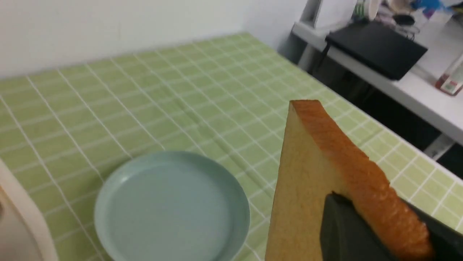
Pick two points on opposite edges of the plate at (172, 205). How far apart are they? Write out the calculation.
Actual size ≈ 19.1 cm
Opposite edges: (95, 206), (249, 206)
Apparent size = 249 - 95 = 154 px
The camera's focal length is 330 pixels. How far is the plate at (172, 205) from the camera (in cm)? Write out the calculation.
Distance from the camera = focal length · actual size / apparent size = 330 · 19.1 / 154 = 40.9 cm
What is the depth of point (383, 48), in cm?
92.2
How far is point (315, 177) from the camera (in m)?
0.122
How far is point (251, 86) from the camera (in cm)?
69.2
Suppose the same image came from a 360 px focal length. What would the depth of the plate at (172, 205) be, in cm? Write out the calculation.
Distance from the camera = focal length · actual size / apparent size = 360 · 19.1 / 154 = 44.6 cm
